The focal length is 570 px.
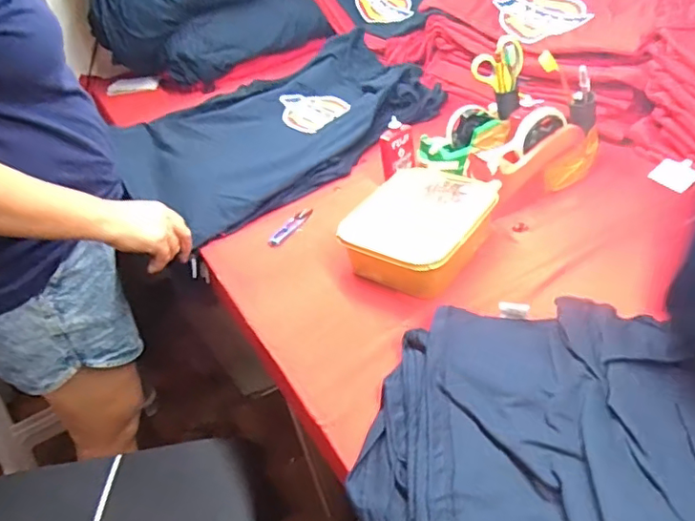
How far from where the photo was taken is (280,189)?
1.015 metres

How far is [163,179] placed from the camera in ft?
3.467

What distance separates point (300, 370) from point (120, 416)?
55.1cm

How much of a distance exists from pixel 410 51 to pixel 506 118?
445mm

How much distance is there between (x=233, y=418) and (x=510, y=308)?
1.275 metres

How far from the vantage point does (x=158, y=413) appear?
1710mm

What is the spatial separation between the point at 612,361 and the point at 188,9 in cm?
142.0

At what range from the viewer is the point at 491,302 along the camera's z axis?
2.356 ft

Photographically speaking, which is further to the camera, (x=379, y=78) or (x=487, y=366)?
(x=379, y=78)

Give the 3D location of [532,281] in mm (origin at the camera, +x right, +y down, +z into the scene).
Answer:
(239, 27, 741)

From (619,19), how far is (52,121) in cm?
87.7

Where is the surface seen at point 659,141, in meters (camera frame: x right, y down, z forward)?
(0.477, -0.182, 0.877)

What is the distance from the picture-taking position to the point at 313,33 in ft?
5.233

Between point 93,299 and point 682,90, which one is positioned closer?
point 682,90

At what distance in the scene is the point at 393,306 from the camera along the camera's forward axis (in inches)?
29.15

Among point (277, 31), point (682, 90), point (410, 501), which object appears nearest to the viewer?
point (410, 501)

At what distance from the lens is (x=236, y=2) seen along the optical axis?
1580 mm

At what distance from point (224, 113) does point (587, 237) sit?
86.5 cm

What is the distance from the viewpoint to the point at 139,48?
1.523 m

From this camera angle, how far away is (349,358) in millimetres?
683

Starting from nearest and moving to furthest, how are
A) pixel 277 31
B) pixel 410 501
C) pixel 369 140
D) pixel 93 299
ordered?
pixel 410 501, pixel 93 299, pixel 369 140, pixel 277 31

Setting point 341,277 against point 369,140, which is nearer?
point 341,277

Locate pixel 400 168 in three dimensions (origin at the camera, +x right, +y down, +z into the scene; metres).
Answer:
(0.086, -0.150, 0.934)
